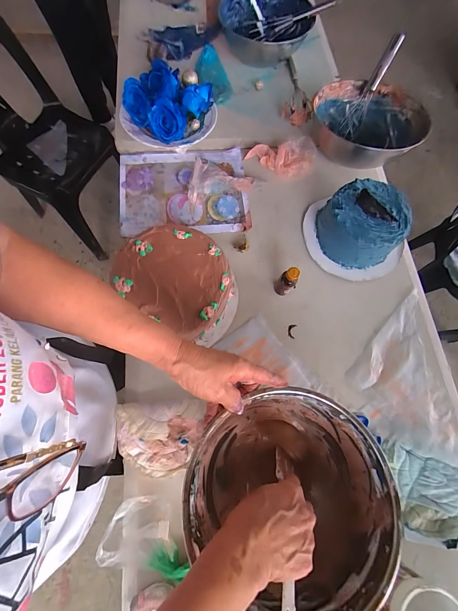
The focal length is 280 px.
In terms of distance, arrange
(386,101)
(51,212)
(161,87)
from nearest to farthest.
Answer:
1. (161,87)
2. (386,101)
3. (51,212)

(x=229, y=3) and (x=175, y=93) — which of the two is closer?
(x=175, y=93)

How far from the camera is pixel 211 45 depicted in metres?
0.74

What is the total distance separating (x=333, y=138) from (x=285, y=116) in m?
0.15

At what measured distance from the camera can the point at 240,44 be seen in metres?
0.69

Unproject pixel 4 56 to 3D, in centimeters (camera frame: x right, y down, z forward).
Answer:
(-133.9, -153.7, 151.8)

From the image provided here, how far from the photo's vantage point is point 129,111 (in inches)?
23.17

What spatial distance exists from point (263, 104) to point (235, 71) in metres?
0.19

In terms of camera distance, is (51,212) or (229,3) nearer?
(229,3)

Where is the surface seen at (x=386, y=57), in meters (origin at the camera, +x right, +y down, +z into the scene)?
(0.336, -0.552, 0.575)

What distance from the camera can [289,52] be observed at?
66.3 centimetres

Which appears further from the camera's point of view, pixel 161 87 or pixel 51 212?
pixel 51 212

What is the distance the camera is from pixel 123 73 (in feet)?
2.50

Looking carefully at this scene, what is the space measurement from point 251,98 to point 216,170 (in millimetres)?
286

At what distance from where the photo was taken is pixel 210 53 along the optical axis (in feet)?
2.37

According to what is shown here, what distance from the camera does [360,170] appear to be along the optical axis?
2.021 feet

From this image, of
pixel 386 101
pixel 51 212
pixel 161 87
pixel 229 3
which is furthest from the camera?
pixel 51 212

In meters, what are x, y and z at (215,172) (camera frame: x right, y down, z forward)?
(-0.030, -0.297, 0.562)

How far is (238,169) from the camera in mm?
621

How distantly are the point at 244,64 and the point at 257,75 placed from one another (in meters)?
0.05

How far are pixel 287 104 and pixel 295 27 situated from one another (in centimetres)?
24.9

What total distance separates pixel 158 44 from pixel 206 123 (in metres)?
0.29

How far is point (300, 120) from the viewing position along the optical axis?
638mm
